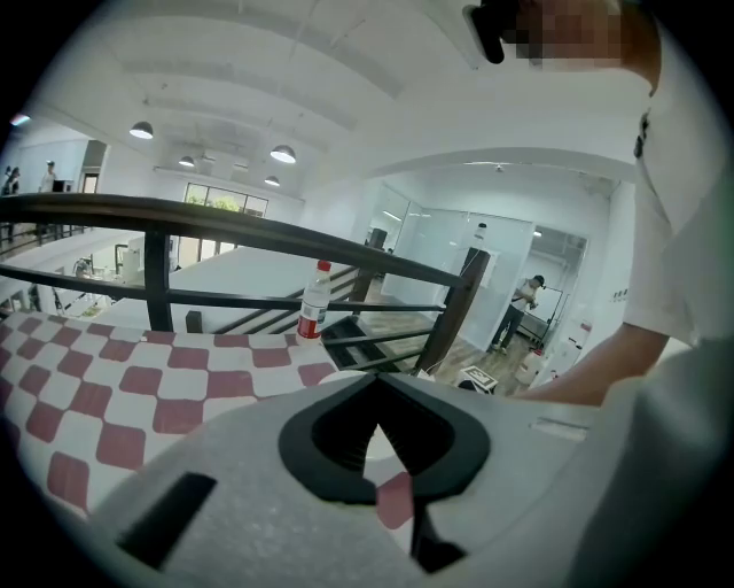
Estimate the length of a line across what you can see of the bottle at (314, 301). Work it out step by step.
True size ≈ 20.8 cm
Edge pixels: (307, 339), (324, 260)
Size in pixels = √((324 - 307)² + (339 - 260)²) = 81 px
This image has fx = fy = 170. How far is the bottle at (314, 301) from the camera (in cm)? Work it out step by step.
Depth = focal length × true size / size in pixels = 170 × 20.8 / 81 = 43.7 cm
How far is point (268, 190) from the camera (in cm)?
480.2
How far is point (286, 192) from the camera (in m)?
4.925
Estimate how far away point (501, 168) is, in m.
2.095
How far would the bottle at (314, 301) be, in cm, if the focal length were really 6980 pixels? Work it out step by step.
Depth = focal length × true size / size in pixels = 6980 × 20.8 / 81 = 1792.4 cm
